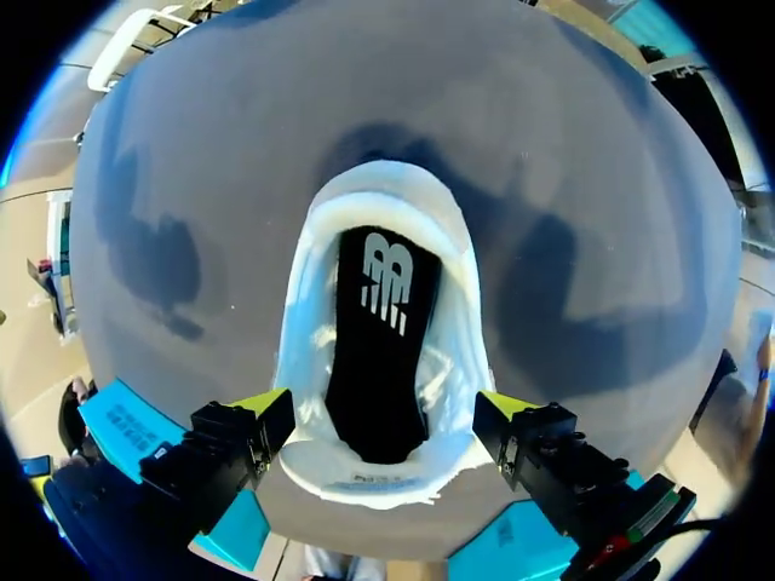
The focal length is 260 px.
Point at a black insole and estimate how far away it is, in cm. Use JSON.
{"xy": [377, 362], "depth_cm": 15.2}
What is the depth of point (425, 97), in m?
0.152
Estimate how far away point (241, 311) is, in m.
0.210
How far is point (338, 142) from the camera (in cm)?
16.8
